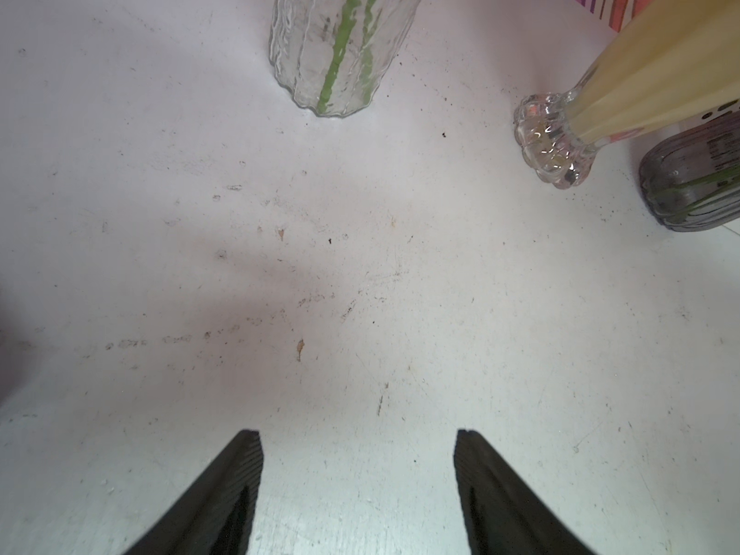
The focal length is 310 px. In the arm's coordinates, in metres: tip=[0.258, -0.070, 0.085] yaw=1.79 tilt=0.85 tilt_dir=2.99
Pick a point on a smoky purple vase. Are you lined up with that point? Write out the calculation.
Smoky purple vase: at (717, 182)
Where the gripper would land if lowered straight down: (300, 419)
Gap right in the image ≈ 0.392 m
Gap up in the image ≈ 0.189 m
Image right, in the arm's axes = (cos(yaw), sin(yaw)) = (cos(1.79), sin(1.79)) = (-0.217, 0.976)
Image up, in the arm's axes = (-sin(yaw), cos(yaw)) = (-0.976, -0.217)
Move = gap right × image right + gap up × image up = 0.392 × (-0.217, 0.976) + 0.189 × (-0.976, -0.217) = (-0.270, 0.342) m
Target = tip + move = (0.258, -0.070) + (-0.270, 0.342) = (-0.012, 0.272) m
Distance to move = √((-0.270)² + 0.342²) = 0.436 m
Lined up (within 0.02 m)? 0.436 ≥ 0.02, so no
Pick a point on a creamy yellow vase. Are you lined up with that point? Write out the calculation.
Creamy yellow vase: at (679, 58)
Where the gripper would land if lowered straight down: (300, 419)
Gap right in the image ≈ 0.200 m
Gap up in the image ≈ 0.194 m
Image right, in the arm's axes = (cos(yaw), sin(yaw)) = (cos(1.79), sin(1.79)) = (-0.217, 0.976)
Image up, in the arm's axes = (-sin(yaw), cos(yaw)) = (-0.976, -0.217)
Move = gap right × image right + gap up × image up = 0.200 × (-0.217, 0.976) + 0.194 × (-0.976, -0.217) = (-0.233, 0.153) m
Target = tip + move = (0.258, -0.070) + (-0.233, 0.153) = (0.025, 0.083) m
Distance to move = √((-0.233)² + 0.153²) = 0.279 m
Lined up (within 0.02 m)? 0.279 ≥ 0.02, so no
